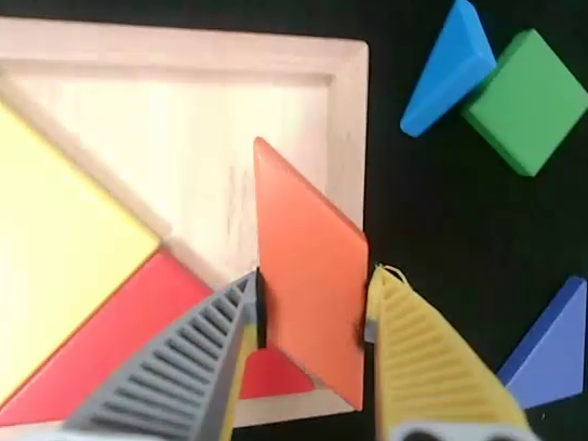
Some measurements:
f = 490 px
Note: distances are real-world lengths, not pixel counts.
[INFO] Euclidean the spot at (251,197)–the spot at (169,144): 3 cm
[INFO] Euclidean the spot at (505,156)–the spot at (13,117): 16 cm
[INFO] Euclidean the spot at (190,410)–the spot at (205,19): 11 cm
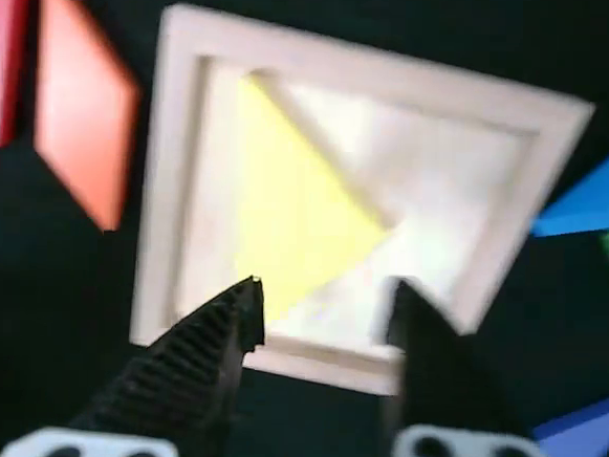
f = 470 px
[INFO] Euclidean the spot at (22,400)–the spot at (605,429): 26 cm
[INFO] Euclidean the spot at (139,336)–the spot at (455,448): 15 cm
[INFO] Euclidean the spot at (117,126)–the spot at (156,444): 11 cm
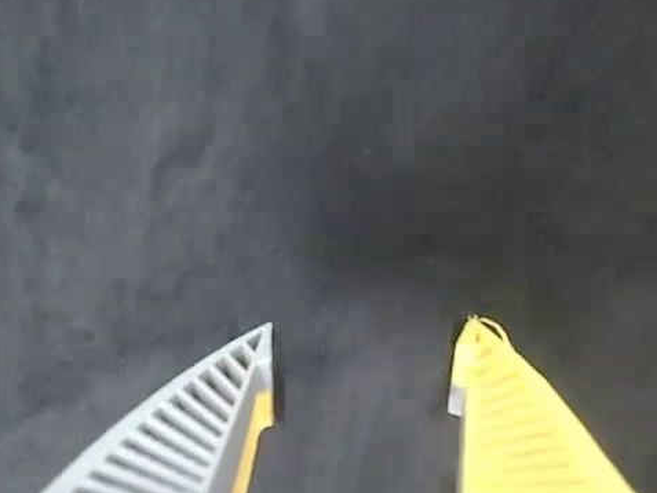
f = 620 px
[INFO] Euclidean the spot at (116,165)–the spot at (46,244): 3 cm
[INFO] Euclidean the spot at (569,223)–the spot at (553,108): 3 cm
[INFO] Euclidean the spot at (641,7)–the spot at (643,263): 6 cm
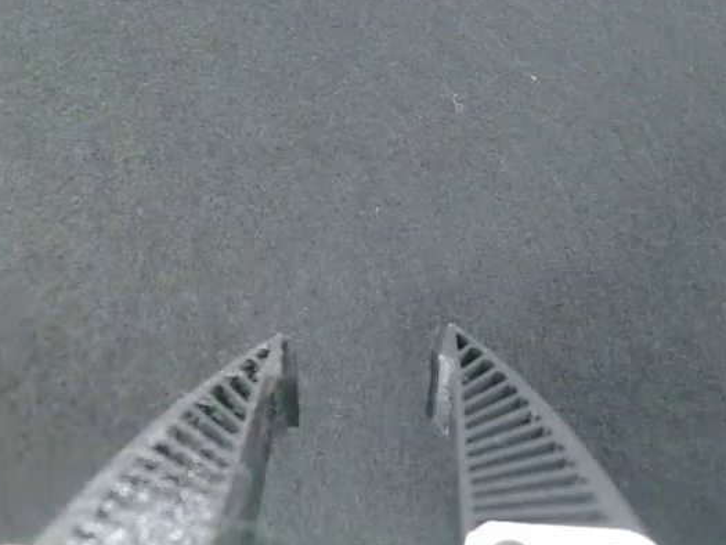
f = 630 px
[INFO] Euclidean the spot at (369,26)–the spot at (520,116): 6 cm
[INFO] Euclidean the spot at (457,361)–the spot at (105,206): 14 cm
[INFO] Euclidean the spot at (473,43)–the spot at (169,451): 17 cm
